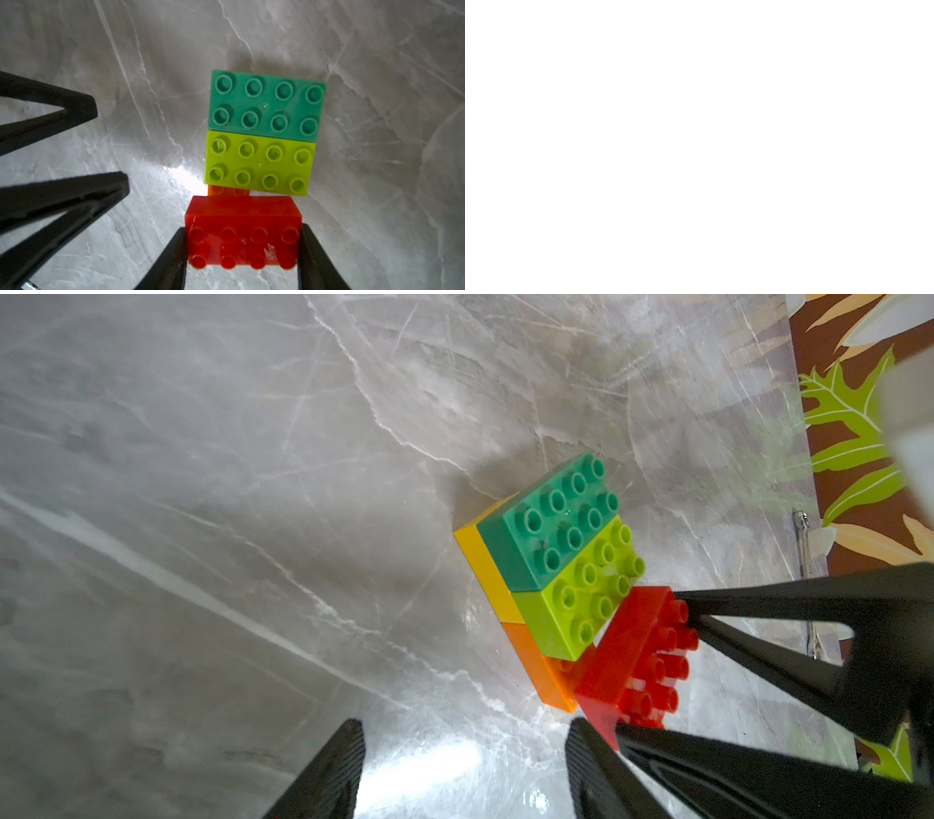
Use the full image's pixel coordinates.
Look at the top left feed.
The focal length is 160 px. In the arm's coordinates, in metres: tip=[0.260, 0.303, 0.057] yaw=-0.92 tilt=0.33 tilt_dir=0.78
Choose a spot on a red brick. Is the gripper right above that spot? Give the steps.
Red brick: at (241, 213)
Going straight down, the gripper lands at: (232, 237)
Error right in the image ~ 0.006 m
Error up in the image ~ 0.017 m
Image right, in the arm's axes = (cos(yaw), sin(yaw)) = (cos(-0.92), sin(-0.92)) = (0.606, -0.796)
Image up, in the arm's axes = (-sin(yaw), cos(yaw)) = (0.796, 0.606)
Move = error right * image right + error up * image up = 0.006 * (0.606, -0.796) + 0.017 * (0.796, 0.606) = (0.017, 0.006) m
Target = tip + move = (0.260, 0.303) + (0.017, 0.006) = (0.277, 0.309) m
Distance to move = sqrt(0.017**2 + 0.006**2) = 0.018 m
Lined up (within 0.02 m)? 0.018 < 0.02, so yes
